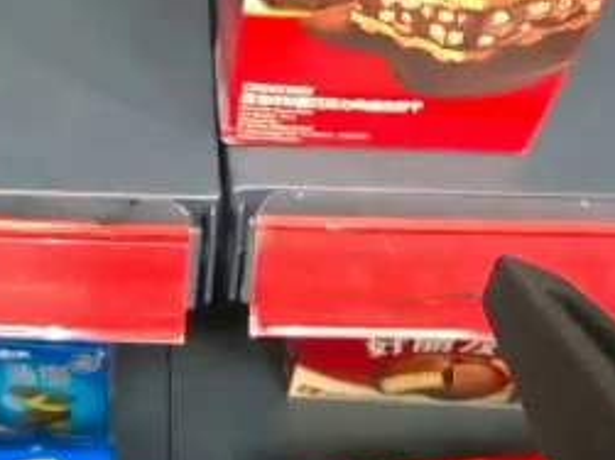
Work out which of point [162, 179] and point [133, 419] is closer to the camera. Tell me briefly.
Answer:
Pretty sure it's point [162, 179].
From the camera, how far is point [403, 6], in cm? Tell me briefly.
Answer:
Its depth is about 24 centimetres.
Does point [579, 412] or point [601, 275] sit farther from the camera? Tell me briefly.
Answer:
The more distant is point [601, 275].
Depth reading at point [307, 123], in cm? Tell me briefly.
Answer:
26 centimetres from the camera.
quick q: point [381, 233] under 40 centimetres from the cam?
Answer:
yes
